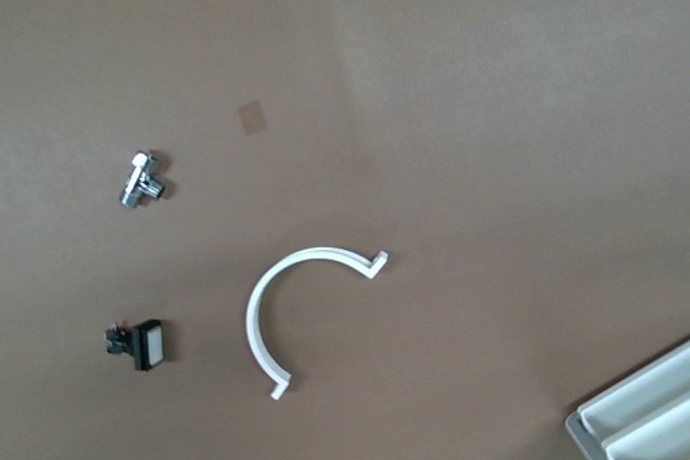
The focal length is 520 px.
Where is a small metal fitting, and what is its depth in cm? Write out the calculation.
Position in the image: (141, 183)
Edge pixels: (128, 177), (163, 187)
Apparent span = √((163 − 128)² + (187 − 177)²) = 36 px
Real span ≈ 3.6 cm
Depth = focal length × real span / apparent span = 520 × 3.6 / 36 = 52.0 cm
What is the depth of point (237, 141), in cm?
52.5
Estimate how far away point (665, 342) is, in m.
0.54
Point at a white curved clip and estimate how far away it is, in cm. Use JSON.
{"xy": [355, 261], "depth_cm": 52.5}
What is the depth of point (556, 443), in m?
0.57
